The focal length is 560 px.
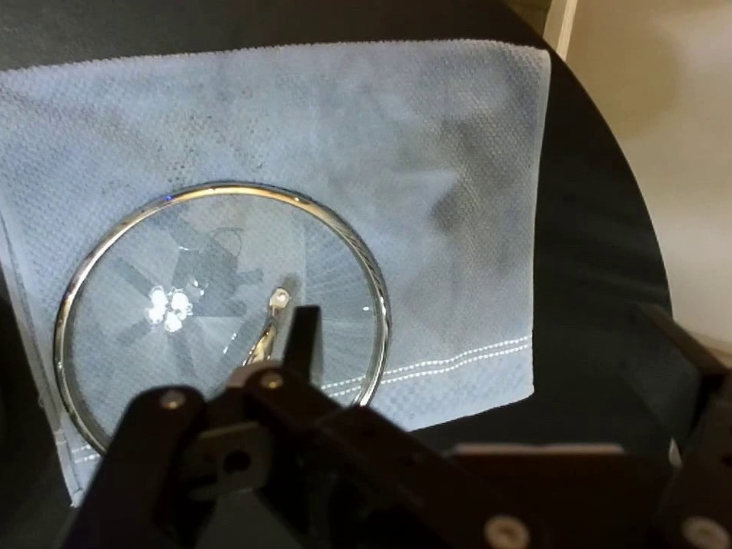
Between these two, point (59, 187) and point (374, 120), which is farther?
point (374, 120)

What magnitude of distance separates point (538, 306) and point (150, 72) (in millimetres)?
391

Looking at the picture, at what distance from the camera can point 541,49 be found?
469 mm

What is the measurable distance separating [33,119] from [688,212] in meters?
0.99

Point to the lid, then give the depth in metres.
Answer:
(132, 335), 0.423 metres

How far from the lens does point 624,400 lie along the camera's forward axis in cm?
61.0

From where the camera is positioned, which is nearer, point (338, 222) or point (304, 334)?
point (304, 334)

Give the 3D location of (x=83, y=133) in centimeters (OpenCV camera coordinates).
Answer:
(-18.3, -9.2, 36.5)

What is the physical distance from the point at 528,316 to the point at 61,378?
1.317ft

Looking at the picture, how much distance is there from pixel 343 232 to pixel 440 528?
1.282 feet

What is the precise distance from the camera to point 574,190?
1.711ft

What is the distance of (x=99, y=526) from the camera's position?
0.08 meters

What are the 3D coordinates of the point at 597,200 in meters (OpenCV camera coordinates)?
(0.221, -0.071, 0.533)

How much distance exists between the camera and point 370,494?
82mm

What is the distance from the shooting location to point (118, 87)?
0.38 m

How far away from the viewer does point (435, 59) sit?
1.455ft

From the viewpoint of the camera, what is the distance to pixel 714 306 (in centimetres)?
93.1

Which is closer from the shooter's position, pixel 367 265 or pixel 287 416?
pixel 287 416
